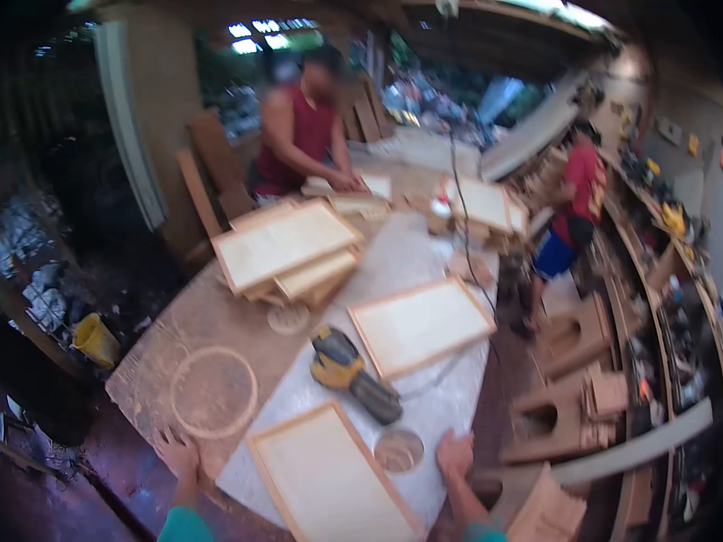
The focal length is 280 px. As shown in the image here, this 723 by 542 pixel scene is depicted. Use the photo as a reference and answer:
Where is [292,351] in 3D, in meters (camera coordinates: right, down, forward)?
(-0.183, 0.215, 0.707)

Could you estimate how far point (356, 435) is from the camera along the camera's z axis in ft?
1.767

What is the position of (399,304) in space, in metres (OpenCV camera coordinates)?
(0.112, 0.099, 0.819)

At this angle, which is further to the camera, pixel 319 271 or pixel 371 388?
pixel 319 271

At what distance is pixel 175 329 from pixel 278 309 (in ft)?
1.114

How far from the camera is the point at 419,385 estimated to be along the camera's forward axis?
65.6 cm

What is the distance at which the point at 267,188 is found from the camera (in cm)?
125.7

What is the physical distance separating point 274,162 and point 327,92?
42.6cm

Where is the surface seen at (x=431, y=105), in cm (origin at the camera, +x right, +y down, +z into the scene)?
(193.4, -446.9, 642.2)

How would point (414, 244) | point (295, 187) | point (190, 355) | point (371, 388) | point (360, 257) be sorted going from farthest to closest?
point (295, 187)
point (414, 244)
point (360, 257)
point (190, 355)
point (371, 388)

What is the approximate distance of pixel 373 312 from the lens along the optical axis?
2.591 ft

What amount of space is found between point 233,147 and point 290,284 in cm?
148.0

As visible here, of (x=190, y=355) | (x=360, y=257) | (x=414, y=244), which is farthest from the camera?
(x=414, y=244)

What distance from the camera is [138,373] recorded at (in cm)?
57.8

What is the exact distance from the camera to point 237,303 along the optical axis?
0.795 m

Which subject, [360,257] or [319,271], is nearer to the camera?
[319,271]

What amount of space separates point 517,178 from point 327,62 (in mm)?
2452

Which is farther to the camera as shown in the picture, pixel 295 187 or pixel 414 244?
pixel 295 187

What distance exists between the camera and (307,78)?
104.4cm

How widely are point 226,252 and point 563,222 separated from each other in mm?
1743

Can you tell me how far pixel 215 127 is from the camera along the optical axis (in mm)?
1487

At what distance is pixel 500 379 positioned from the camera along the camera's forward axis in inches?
56.56

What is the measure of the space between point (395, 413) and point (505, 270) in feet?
5.018
